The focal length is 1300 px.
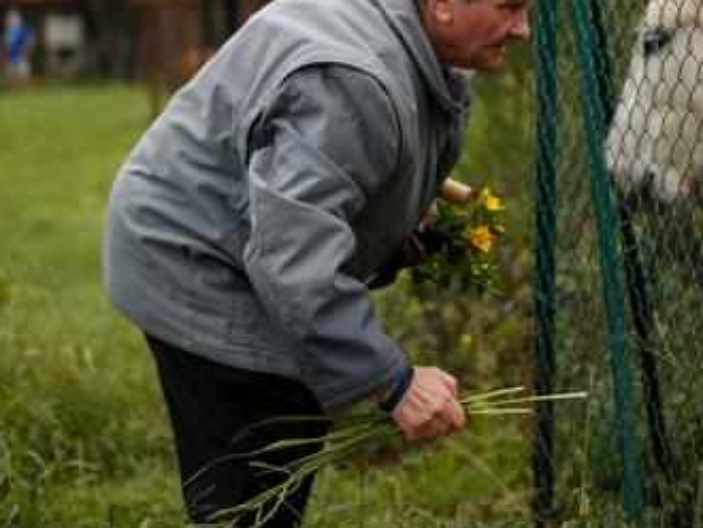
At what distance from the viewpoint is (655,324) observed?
3629 mm

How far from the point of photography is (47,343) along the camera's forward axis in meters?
6.24

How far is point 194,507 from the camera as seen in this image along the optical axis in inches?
130

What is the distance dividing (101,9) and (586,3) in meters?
31.4

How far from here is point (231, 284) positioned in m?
3.14

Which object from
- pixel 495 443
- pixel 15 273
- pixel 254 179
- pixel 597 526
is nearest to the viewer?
pixel 254 179

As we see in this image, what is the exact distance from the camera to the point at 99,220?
10.8 metres

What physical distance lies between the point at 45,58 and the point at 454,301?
92.4 feet

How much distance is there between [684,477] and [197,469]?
49.3 inches

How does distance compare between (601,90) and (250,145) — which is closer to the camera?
(250,145)

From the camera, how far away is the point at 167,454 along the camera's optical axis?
529 cm

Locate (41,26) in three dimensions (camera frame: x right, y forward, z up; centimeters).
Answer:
(-775, 3328, 597)

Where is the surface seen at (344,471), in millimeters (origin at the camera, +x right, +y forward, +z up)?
(-26, 5188, -814)

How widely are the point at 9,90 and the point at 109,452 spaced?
25.4 metres

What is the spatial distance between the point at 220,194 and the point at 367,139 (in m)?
0.46

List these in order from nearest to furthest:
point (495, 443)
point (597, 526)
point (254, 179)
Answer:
point (254, 179) → point (597, 526) → point (495, 443)

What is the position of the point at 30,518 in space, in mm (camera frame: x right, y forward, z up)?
(-935, 3960, -744)

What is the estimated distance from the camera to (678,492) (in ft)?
10.5

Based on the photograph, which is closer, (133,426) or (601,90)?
(601,90)

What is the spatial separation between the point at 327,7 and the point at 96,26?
100ft

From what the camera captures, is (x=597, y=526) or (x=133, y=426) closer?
(x=597, y=526)

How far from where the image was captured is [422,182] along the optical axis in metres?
3.28

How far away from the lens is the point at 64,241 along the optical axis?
387 inches
